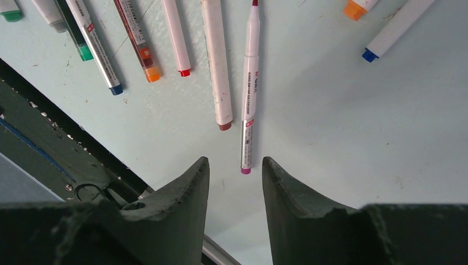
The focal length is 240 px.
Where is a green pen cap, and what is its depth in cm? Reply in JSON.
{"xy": [14, 16], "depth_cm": 18.7}
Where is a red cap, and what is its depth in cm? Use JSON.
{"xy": [186, 72], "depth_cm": 17.2}
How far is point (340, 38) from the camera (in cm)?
14.2
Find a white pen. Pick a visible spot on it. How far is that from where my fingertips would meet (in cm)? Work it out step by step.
Where the fingertips would meet: at (234, 161), depth ≈ 14.9 cm
White pen: at (212, 15), depth ≈ 14.6 cm
Forward = object depth - fingertip depth = 14.6 - 14.9 = -0.3 cm
Right of the fingertips ≈ -1.4 cm
Down from the fingertips ≈ -9.0 cm
Straight-line distance = √(forward² + right² + down²) = √((-0.3)² + (-1.4)² + (-9.0)²) = 9.1 cm
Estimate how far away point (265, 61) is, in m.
0.161
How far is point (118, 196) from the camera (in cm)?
27.8
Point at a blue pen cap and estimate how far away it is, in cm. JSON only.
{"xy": [369, 56], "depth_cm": 13.6}
